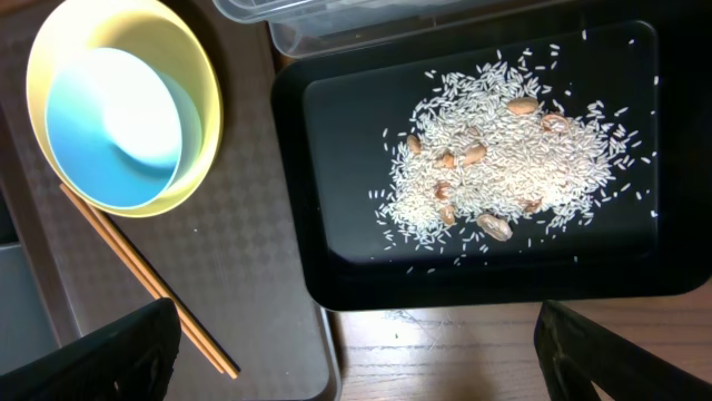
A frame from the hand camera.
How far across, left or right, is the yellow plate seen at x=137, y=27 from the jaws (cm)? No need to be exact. Looks like 18 centimetres left.
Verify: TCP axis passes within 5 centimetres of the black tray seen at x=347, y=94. yes
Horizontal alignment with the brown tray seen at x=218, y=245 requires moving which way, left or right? Should be left.
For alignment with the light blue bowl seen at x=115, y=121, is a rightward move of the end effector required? no
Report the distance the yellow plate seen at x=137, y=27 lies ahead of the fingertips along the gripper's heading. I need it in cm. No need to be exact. Something like 26 centimetres.
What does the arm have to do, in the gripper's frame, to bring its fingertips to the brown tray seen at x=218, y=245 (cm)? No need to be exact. You'd move 12 centimetres left, 10 centimetres down and 21 centimetres forward.
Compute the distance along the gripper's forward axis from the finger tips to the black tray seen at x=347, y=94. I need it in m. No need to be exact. 0.22 metres more.
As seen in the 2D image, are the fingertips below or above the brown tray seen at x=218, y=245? The fingertips appear below the brown tray seen at x=218, y=245 in the 2D image.
